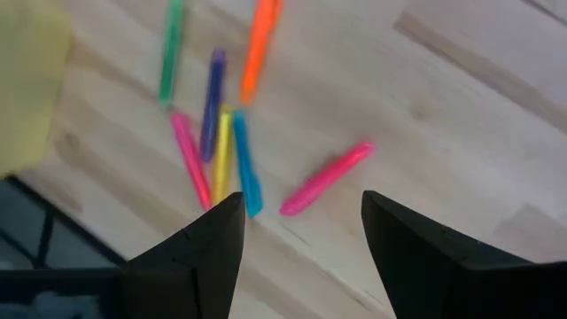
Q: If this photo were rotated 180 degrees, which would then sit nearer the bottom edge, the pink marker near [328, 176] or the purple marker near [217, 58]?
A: the purple marker
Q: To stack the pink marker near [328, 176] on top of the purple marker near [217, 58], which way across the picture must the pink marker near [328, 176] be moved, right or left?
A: left
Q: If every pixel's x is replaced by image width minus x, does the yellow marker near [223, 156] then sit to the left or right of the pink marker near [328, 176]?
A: right
